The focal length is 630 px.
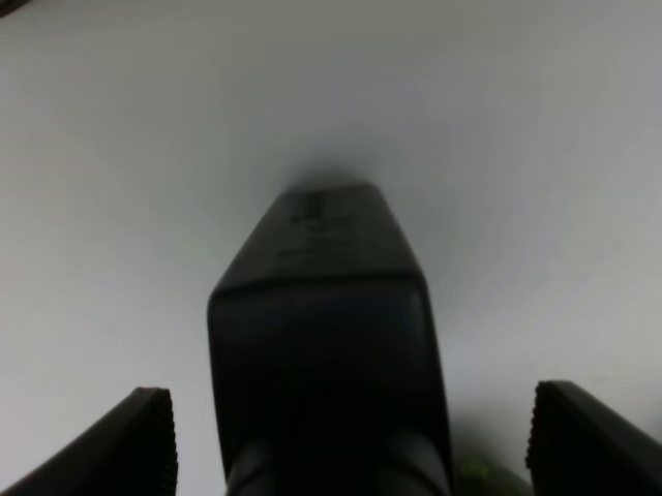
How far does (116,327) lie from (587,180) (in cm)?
14.4

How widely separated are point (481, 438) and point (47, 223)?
0.448 feet

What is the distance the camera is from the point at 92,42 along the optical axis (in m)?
0.168

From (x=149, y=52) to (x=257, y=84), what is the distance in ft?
0.097

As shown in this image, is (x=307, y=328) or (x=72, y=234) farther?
(x=72, y=234)

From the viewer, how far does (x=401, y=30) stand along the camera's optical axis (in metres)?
0.170

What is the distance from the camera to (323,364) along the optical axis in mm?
89

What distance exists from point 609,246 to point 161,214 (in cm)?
13.1

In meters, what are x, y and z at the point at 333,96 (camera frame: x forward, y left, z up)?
(0.173, 0.001, 0.042)

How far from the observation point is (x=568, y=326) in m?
0.192

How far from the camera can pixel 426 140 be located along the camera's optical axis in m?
0.177

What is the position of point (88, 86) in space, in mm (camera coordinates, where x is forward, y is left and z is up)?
(171, 67, 44)

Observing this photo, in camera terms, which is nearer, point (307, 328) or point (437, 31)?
point (307, 328)

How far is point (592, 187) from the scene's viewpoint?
0.183 meters

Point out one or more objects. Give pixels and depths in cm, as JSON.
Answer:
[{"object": "dark green bottle", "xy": [325, 300], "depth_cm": 8.8}]

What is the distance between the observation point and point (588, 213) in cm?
18.4

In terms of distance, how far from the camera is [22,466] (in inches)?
7.74
